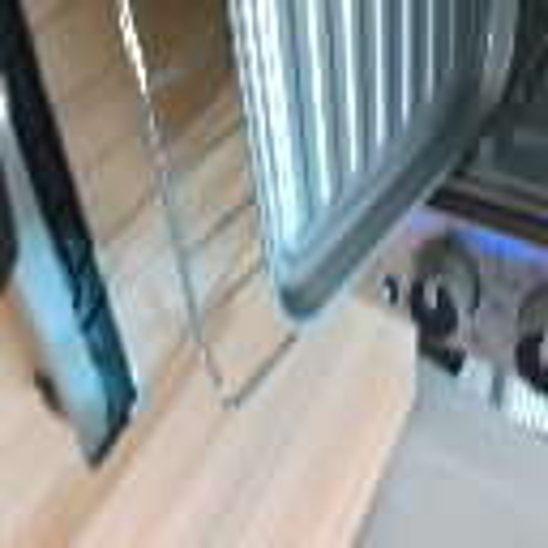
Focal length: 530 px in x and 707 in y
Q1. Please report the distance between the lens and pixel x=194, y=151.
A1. roughly 273 millimeters

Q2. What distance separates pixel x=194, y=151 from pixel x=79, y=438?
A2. roughly 122 millimeters

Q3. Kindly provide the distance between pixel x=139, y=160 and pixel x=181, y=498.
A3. roughly 167 millimeters

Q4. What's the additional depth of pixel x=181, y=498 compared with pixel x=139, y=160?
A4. roughly 83 millimeters

